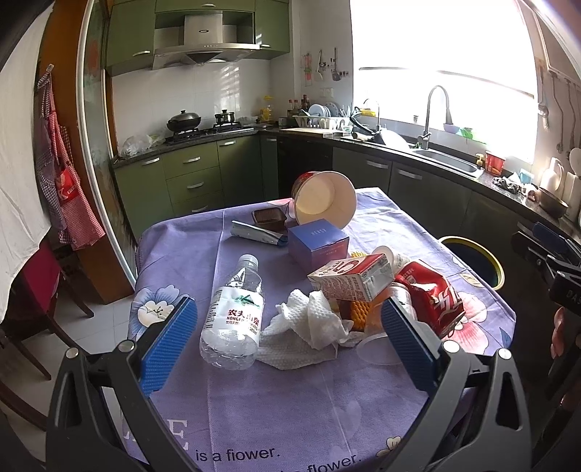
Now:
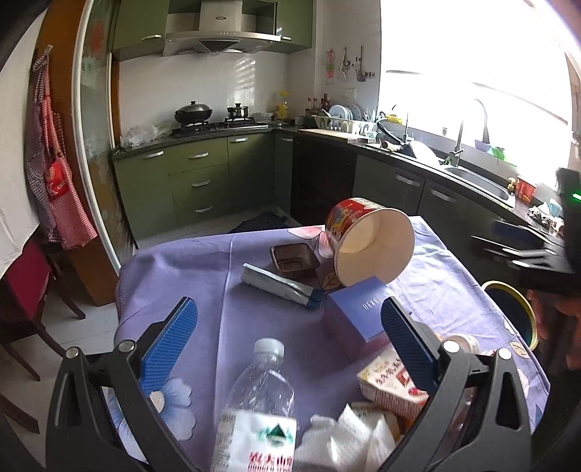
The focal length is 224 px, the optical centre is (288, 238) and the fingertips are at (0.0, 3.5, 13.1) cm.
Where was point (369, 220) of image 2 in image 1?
[320, 184]
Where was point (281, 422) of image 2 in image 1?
[251, 294]
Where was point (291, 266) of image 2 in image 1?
[267, 222]
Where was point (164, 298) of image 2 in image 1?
[175, 251]
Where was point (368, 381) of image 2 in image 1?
[314, 276]
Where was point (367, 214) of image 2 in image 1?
[313, 176]
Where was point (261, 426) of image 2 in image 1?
[237, 295]
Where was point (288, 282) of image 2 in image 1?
[264, 230]
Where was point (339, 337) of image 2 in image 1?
[299, 259]
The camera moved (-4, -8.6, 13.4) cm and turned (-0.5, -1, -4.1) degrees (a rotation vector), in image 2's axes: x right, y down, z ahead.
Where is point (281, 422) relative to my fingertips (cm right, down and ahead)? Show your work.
Match in image 1: (251, 294)
Lens distortion: too large to triangulate
Depth by eye: about 13.7 cm
Right of the camera: about -0.6 cm
Down from the camera: about 15.1 cm
From the fingertips = (right, down, depth) - fingertips = (-0.6, 15.1, 13.7) - (0.0, 3.5, 13.1) = (-0.6, 11.6, 0.6) cm
If I closed now, would that point be between the fingertips? no
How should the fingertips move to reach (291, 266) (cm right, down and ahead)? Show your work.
Match in image 1: (267, 222)
Lens distortion: small
Corrected for the turn = (267, 222) rotated by (0.5, 1, 4.1) degrees = (272, 219)
Disparity in y = 219 - 266 = -47 px
Pixels from centre = 219 - 238 = -19 px
Depth = (focal length * move down - pixels from centre * move ahead) / disparity = (224 * (-8.6) - (-19) * 13.4) / (-47) = (-1926.4 - (-254.6)) / (-47) = -1671.8 / (-47) = 35.6 cm
Right of the camera = (x - centre x) * depth / focal length = (291 - 288) * 35.6 / 224 = 0.5 cm
Down from the camera = (y - centre y) * depth / focal length = (266 - 238) * 35.6 / 224 = 4.5 cm
From the fingertips = (right, down, depth) - fingertips = (0.5, 4.5, 35.6) - (0.0, 3.5, 13.1) = (0.5, 1.0, 22.5) cm
If I closed now, would that point be between the fingertips? no
